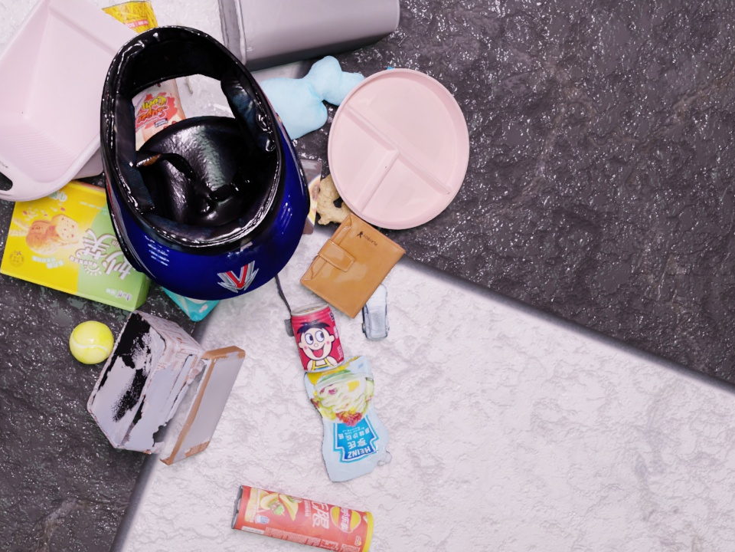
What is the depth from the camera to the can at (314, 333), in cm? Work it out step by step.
Edges: (308, 305), (326, 368)
Actual size across the view: about 9.9 cm
Apparent size = sqrt((326 - 308)^2 + (368 - 305)^2) = 66 px
Focal length: about 700 px
Depth = focal length * actual size / apparent size = 700 * 9.9 / 66 = 105.0 cm
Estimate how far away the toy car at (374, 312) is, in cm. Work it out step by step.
Edges: (379, 285), (381, 339)
Actual size across the view: about 8.3 cm
Apparent size = sqrt((381 - 379)^2 + (339 - 285)^2) = 54 px
Depth = focal length * actual size / apparent size = 700 * 8.3 / 54 = 107.6 cm
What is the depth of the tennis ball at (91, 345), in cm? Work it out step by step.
Edges: (68, 342), (114, 342)
Actual size across the view: about 6.9 cm
Apparent size = 114 - 68 = 46 px
Depth = focal length * actual size / apparent size = 700 * 6.9 / 46 = 105.0 cm
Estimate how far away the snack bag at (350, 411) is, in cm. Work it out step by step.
Edges: (334, 367), (362, 475)
Actual size across the view: about 17.6 cm
Apparent size = sqrt((362 - 334)^2 + (475 - 367)^2) = 112 px
Depth = focal length * actual size / apparent size = 700 * 17.6 / 112 = 110.0 cm
